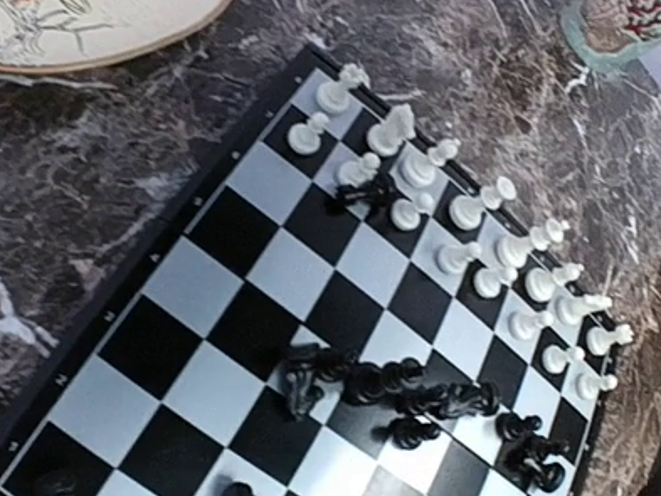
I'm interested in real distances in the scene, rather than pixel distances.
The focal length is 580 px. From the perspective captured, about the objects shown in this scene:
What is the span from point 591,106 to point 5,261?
1.545 feet

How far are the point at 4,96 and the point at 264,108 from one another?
0.421 ft

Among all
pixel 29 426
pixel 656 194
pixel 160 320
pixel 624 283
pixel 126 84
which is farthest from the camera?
pixel 656 194

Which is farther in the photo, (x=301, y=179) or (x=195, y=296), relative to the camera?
(x=301, y=179)

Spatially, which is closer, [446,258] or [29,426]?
[29,426]

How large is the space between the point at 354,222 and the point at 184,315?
0.321ft

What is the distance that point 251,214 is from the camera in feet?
0.845

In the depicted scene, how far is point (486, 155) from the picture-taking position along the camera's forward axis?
0.376 metres

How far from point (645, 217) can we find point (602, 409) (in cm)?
20.7

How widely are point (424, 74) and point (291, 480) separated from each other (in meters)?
0.270

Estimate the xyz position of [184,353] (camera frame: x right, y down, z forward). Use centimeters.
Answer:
(-5.8, 4.2, 22.2)

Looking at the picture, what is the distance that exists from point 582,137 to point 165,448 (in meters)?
0.403

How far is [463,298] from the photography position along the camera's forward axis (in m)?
0.299

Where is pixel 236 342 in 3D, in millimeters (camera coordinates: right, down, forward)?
(-39, 39, 234)

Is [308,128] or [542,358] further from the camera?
[542,358]

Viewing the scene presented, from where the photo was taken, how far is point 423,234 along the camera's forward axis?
11.85 inches

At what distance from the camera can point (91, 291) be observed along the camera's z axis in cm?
22.7

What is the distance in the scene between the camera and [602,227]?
41.8 cm

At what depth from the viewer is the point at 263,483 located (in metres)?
0.218

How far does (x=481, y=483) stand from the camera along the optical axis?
0.881 ft

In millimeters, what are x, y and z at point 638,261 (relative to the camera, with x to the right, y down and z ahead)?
(254, 8, 431)

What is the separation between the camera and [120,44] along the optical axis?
253 mm

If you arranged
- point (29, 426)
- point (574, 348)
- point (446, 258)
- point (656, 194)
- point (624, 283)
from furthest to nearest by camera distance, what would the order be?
point (656, 194)
point (624, 283)
point (574, 348)
point (446, 258)
point (29, 426)
